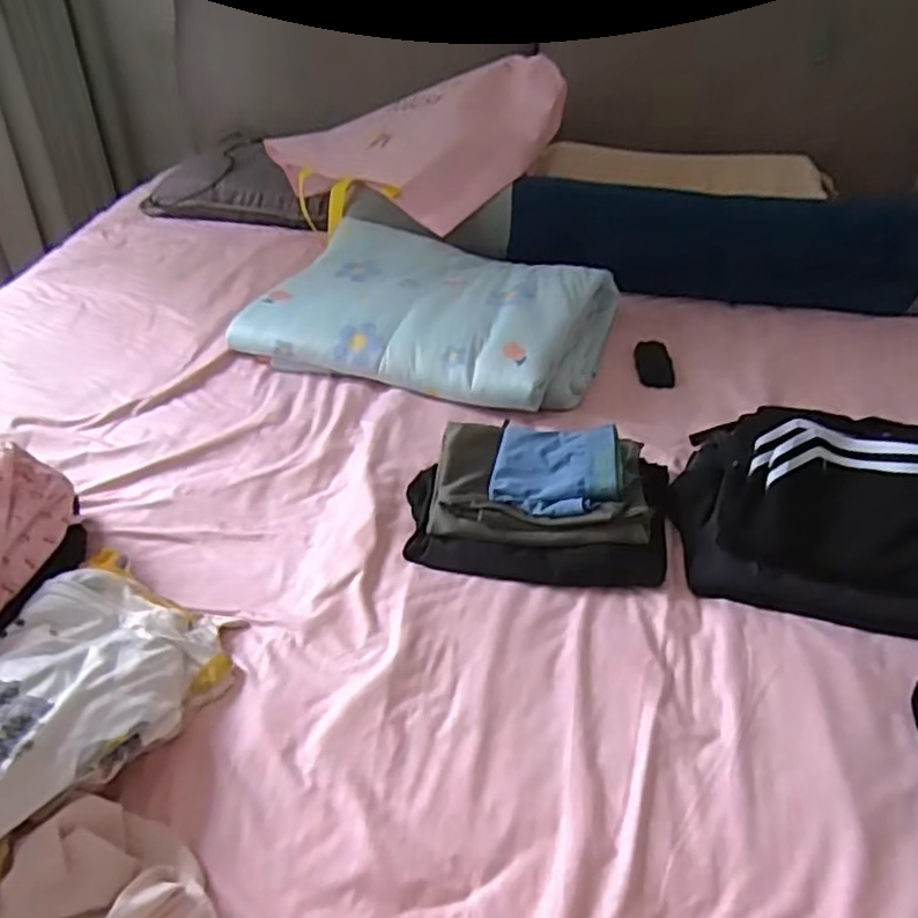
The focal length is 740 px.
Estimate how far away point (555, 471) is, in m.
0.819
